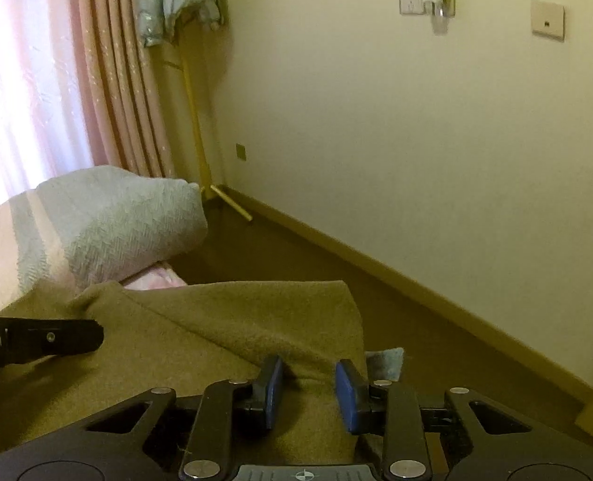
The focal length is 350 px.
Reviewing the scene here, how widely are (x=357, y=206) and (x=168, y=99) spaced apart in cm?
120.8

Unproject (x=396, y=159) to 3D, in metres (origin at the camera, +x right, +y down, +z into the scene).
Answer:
(0.349, -0.293, 1.185)

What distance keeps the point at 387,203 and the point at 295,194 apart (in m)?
0.549

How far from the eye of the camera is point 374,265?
4.654 ft

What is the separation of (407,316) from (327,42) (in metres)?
1.077

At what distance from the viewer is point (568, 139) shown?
2.289 feet

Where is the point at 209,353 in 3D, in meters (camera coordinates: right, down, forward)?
(-0.041, 0.052, 0.154)

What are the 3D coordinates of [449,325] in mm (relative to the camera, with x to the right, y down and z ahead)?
(548, 294, 1149)

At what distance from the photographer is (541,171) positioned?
79.5 centimetres

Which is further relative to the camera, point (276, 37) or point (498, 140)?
point (276, 37)

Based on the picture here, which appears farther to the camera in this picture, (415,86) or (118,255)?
(415,86)

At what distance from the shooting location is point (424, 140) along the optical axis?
1072 millimetres

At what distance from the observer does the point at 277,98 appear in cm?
153.3

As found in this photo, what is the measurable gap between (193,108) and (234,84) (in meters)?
0.267

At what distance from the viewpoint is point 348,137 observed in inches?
51.92

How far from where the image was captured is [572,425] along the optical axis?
2.370 feet

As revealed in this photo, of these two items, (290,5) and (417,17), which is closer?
(417,17)

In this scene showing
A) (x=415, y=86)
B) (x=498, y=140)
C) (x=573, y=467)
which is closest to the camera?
(x=573, y=467)

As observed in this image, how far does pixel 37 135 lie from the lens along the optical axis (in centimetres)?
119.2

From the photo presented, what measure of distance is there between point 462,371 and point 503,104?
82.9 cm

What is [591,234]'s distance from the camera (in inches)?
28.31

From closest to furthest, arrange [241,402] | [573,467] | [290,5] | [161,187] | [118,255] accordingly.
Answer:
[573,467] < [241,402] < [118,255] < [161,187] < [290,5]

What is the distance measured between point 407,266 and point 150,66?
1.557 m
